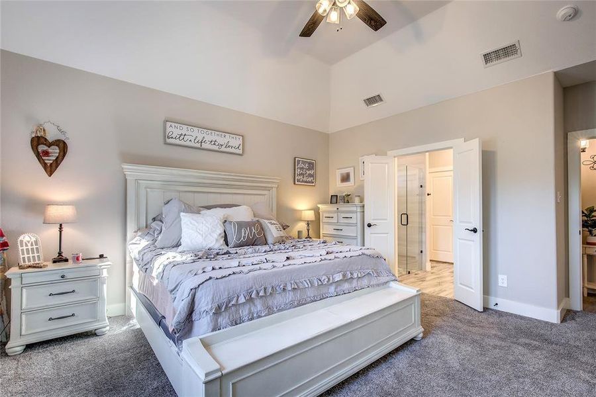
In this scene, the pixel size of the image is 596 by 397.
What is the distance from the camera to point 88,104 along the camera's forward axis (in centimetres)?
286

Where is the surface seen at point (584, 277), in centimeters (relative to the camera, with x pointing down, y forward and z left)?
(100, 348, -361)

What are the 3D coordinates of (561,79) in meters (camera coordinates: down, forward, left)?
(-1.32, 3.04, -2.90)

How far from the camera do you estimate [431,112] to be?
3795 millimetres

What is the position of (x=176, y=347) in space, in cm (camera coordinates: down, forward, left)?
(84, 155, 68)

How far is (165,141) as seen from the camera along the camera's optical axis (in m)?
3.32

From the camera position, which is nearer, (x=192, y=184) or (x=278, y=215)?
(x=192, y=184)

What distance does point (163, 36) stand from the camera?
2.88 m

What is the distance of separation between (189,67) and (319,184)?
2.74 meters

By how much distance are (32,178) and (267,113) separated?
283 cm

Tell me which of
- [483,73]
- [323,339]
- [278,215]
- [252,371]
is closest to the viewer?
[252,371]

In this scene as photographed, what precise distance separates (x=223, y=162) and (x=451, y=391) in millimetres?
3345

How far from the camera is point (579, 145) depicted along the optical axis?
320 cm

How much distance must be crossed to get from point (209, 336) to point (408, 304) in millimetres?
1598

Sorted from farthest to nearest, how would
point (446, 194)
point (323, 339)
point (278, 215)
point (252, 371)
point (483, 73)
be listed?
1. point (446, 194)
2. point (278, 215)
3. point (483, 73)
4. point (323, 339)
5. point (252, 371)

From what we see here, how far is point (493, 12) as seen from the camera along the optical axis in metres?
2.68

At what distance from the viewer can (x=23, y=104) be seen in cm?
256

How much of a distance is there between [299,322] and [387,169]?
3.01m

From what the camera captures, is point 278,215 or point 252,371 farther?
point 278,215

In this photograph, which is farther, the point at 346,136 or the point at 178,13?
the point at 346,136

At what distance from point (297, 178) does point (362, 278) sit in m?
2.58

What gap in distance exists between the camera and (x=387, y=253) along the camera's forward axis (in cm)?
413

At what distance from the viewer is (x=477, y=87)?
3334 millimetres
